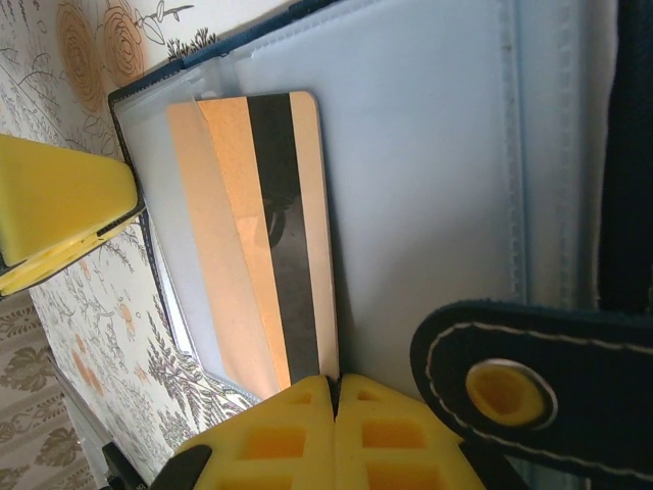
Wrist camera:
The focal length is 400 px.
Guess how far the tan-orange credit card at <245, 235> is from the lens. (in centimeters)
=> 9.8
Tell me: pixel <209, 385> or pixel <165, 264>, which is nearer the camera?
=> pixel <165, 264>
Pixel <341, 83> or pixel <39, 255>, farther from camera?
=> pixel <39, 255>
